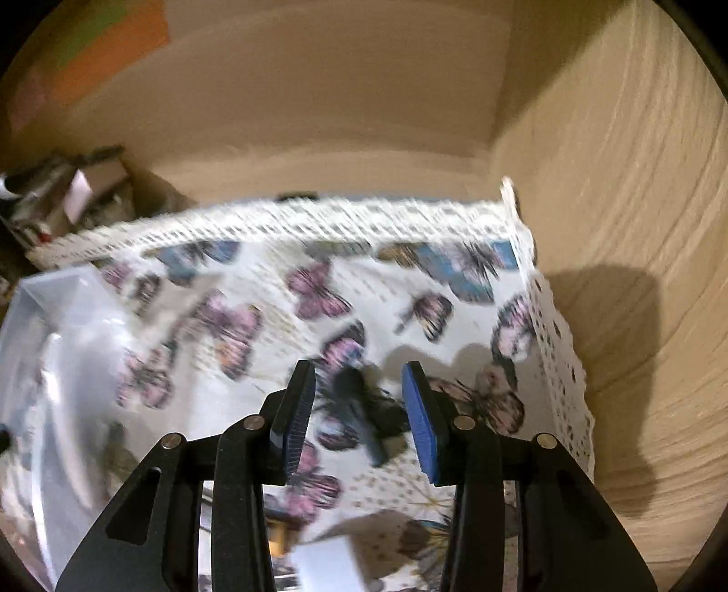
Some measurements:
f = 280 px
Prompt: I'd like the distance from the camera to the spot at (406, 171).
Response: 10.8 inches

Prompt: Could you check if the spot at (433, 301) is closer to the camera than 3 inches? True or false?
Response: False

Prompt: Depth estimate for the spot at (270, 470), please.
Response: 2.5 inches

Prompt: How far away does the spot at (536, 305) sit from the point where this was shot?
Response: 6.6 inches

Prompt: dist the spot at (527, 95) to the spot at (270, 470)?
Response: 10.9 inches

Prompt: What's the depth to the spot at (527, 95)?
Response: 5.8 inches

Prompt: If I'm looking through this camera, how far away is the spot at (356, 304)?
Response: 7.8 inches

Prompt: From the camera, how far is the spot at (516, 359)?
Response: 6.7 inches

